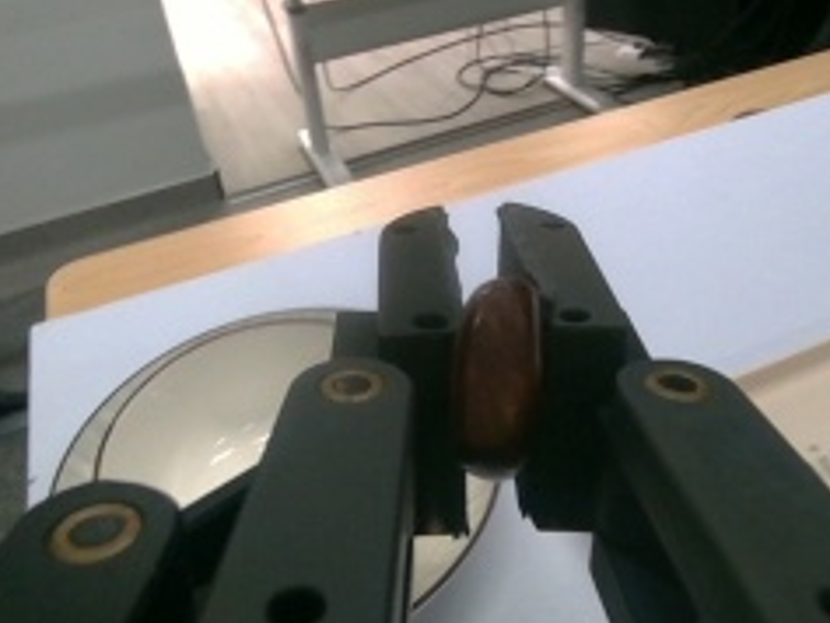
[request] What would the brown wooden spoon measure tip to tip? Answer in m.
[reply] 0.023 metres
